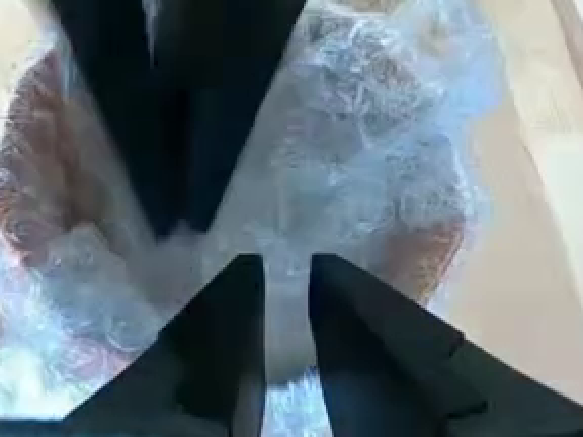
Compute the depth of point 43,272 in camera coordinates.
about 114 millimetres
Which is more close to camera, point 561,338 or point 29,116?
point 29,116
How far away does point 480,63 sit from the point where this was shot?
about 141 millimetres
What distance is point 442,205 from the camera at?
about 131 millimetres
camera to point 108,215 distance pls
about 125 millimetres
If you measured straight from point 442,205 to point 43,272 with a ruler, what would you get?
about 76 millimetres
